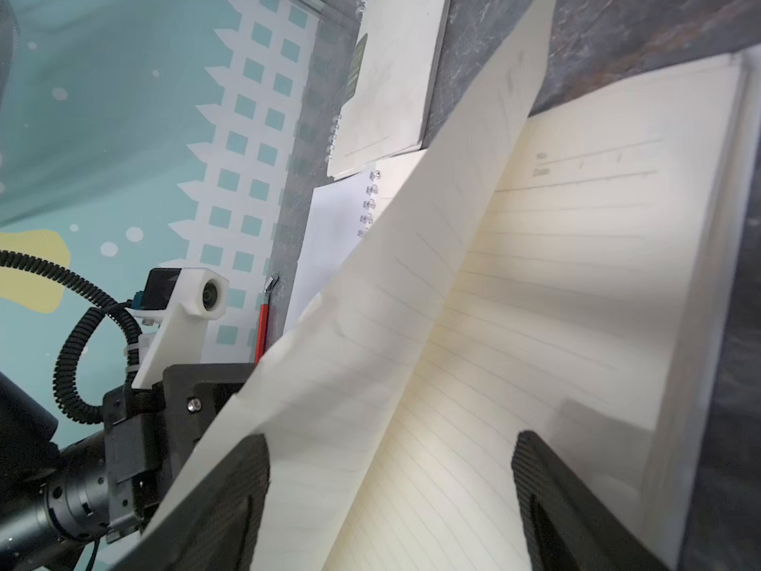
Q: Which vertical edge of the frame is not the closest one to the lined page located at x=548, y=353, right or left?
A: left
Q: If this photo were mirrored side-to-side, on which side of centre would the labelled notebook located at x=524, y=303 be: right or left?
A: left
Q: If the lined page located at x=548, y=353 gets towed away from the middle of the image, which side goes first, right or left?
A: right
